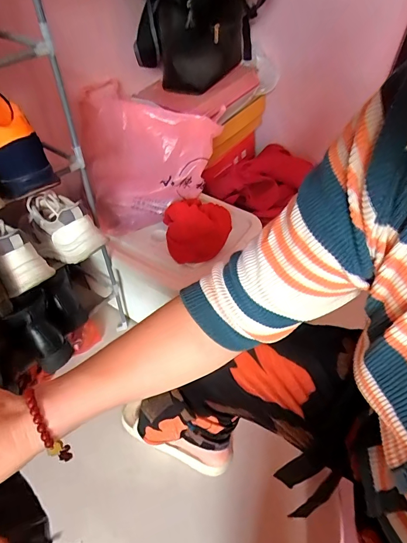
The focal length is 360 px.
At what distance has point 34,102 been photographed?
0.656 m

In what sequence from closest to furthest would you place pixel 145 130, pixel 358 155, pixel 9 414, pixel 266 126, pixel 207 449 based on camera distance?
pixel 358 155 < pixel 9 414 < pixel 207 449 < pixel 145 130 < pixel 266 126

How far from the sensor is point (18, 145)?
1.623 ft

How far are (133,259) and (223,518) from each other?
1.824ft

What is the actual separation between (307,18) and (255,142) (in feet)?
1.250

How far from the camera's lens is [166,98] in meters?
1.026

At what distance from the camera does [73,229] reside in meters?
0.647

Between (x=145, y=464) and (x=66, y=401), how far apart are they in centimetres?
51.0

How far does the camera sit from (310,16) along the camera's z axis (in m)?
1.071

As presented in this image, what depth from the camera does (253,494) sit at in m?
0.720

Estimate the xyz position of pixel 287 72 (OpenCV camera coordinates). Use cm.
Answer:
(27.4, -64.4, 115.9)

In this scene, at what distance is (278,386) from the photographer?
41.4 cm

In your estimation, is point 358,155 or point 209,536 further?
point 209,536

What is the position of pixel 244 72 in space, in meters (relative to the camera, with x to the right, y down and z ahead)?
(0.121, -0.581, 1.045)

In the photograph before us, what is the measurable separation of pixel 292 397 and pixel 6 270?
18.61 inches

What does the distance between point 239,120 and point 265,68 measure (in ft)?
0.568

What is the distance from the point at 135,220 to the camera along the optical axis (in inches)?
33.73

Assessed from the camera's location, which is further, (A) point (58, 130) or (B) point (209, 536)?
(A) point (58, 130)

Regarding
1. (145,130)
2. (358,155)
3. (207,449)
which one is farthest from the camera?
(145,130)

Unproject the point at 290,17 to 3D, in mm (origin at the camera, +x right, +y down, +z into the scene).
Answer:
(256, -743, 1045)

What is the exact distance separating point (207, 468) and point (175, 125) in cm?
73.8

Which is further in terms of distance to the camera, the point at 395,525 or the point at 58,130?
the point at 58,130

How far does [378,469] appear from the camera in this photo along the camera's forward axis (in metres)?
0.350
